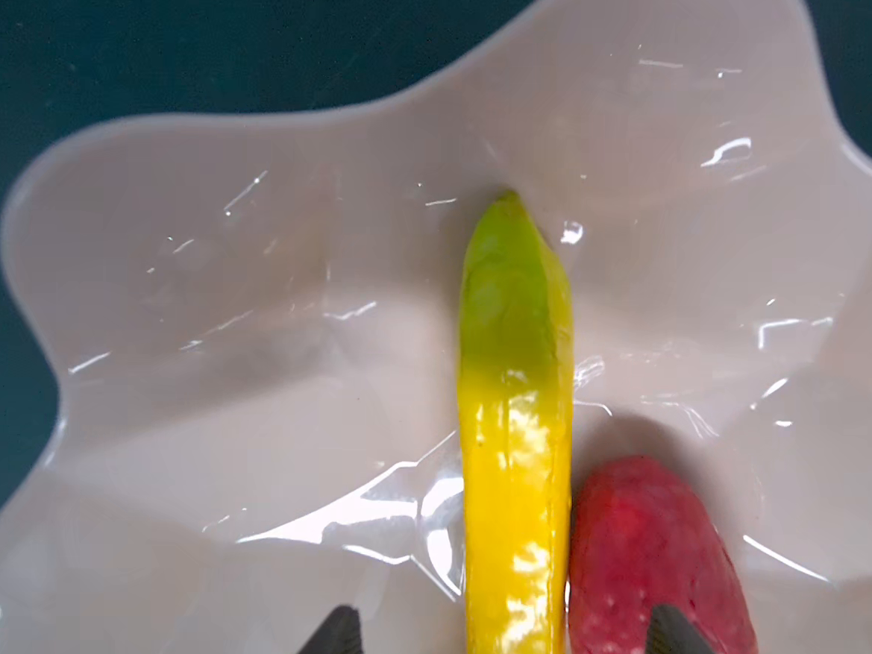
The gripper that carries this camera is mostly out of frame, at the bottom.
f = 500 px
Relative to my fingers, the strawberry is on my right.
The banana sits four centimetres from the gripper's fingertips.
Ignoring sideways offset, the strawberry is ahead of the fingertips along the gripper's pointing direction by four centimetres.
